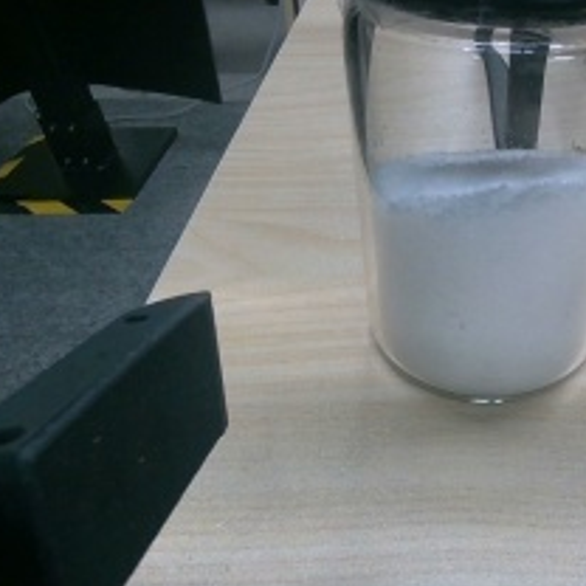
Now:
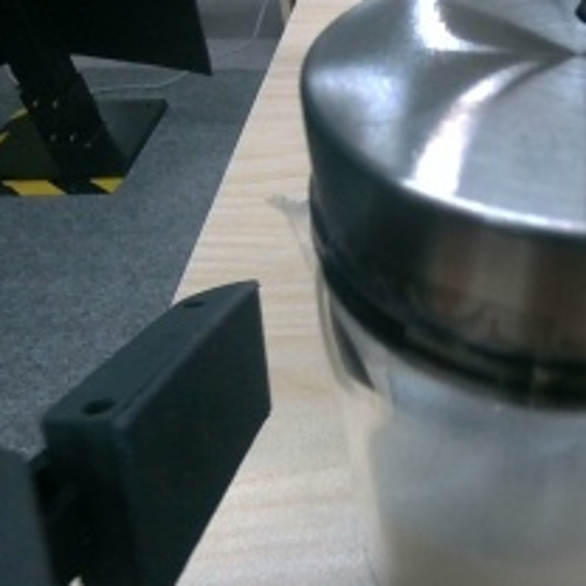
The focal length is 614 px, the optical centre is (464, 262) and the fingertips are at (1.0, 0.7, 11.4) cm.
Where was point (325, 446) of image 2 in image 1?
[333, 275]
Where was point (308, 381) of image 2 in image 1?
[313, 233]
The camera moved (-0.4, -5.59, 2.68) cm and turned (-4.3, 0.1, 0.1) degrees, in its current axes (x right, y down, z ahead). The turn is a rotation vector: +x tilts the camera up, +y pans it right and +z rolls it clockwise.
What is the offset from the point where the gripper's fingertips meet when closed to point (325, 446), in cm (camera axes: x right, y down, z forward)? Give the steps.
In image 1: (333, 275)
Lens distortion: small
Corrected for the turn = (333, 275) rotated by (4.3, -0.1, -0.1) degrees = (332, 229)
Disparity in y = 229 - 446 = -217 px
Pixels from centre = 229 - 262 = -33 px
Depth = (focal length × move down - pixels from centre × move ahead) / disparity = (614 × (-5.59) - (-33) × 2.68) / (-217) = (-3432.26 - (-88.44)) / (-217) = -3343.82 / (-217) = 15.4 cm
Right of the camera = (x - centre x) × depth / focal length = (325 - 464) × 15.4 / 614 = -3.5 cm
Down from the camera = (y - centre y) × depth / focal length = (446 - 262) × 15.4 / 614 = 4.6 cm
Offset = (right, down, depth) - fingertips = (-3.5, 4.6, 15.4) - (1.0, 0.7, 11.4) = (-4.5, 3.9, 4.0) cm
Between the fingers? no
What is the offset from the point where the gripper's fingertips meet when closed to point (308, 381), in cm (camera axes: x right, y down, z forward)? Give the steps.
In image 1: (313, 233)
Lens distortion: small
Corrected for the turn = (313, 233) rotated by (4.3, -0.1, -0.1) degrees = (311, 187)
Disparity in y = 187 - 381 = -194 px
Pixels from centre = 187 - 262 = -75 px
Depth = (focal length × move down - pixels from centre × move ahead) / disparity = (614 × (-5.59) - (-75) × 2.68) / (-194) = (-3432.26 - (-201)) / (-194) = -3231.26 / (-194) = 16.7 cm
Right of the camera = (x - centre x) × depth / focal length = (308 - 464) × 16.7 / 614 = -4.2 cm
Down from the camera = (y - centre y) × depth / focal length = (381 - 262) × 16.7 / 614 = 3.2 cm
Offset = (right, down, depth) - fingertips = (-4.2, 3.2, 16.7) - (1.0, 0.7, 11.4) = (-5.2, 2.5, 5.3) cm
Between the fingers? no
